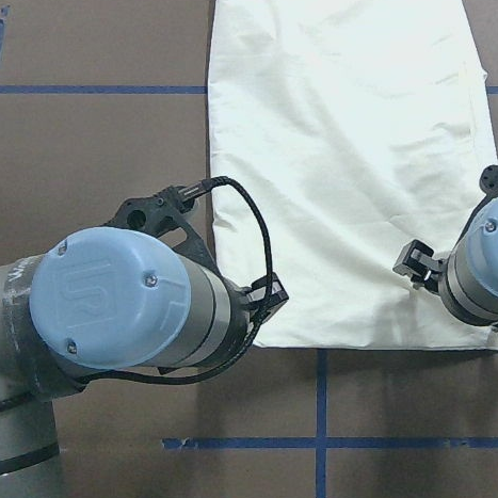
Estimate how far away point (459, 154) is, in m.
0.86
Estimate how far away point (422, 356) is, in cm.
78.8
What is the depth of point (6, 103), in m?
0.89
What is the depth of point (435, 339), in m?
0.78
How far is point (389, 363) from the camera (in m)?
0.79
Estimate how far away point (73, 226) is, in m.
0.83
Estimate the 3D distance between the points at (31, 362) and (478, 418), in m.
0.49
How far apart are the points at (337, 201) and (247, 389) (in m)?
0.23
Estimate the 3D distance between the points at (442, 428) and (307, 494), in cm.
15.0
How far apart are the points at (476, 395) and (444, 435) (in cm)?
5.4
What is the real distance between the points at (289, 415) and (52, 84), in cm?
48.0
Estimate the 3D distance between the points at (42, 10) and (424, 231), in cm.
55.0
